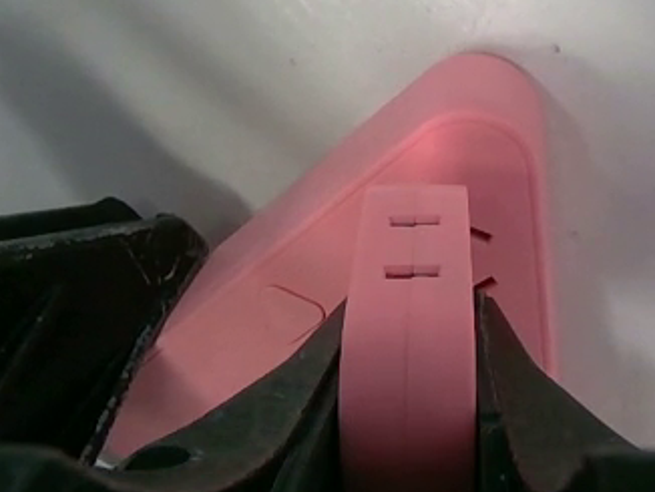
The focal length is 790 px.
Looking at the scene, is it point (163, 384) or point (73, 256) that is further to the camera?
point (163, 384)

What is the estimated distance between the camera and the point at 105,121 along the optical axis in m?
0.216

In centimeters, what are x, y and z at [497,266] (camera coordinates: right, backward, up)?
(3.4, -15.4, -0.4)

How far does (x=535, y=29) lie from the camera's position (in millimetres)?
158

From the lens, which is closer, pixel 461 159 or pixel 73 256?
pixel 461 159

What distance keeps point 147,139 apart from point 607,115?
0.389 feet

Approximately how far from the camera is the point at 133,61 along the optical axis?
0.202m

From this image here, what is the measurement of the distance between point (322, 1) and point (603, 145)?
2.73 inches

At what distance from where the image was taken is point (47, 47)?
0.209 meters

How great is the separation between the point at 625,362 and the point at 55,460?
0.605 feet

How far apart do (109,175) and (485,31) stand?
0.115 m

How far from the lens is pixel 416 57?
172 mm

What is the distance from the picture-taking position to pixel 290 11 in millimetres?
178

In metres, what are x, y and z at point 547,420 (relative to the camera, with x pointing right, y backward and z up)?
(0.024, -0.085, -0.019)

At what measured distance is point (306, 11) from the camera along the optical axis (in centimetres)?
17.6

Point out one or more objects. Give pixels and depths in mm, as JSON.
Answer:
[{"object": "pink plug", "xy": [412, 268], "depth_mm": 108}, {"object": "pink strip", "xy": [406, 418], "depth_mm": 89}]

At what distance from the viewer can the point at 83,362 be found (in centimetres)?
17.8

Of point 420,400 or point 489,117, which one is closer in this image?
point 420,400
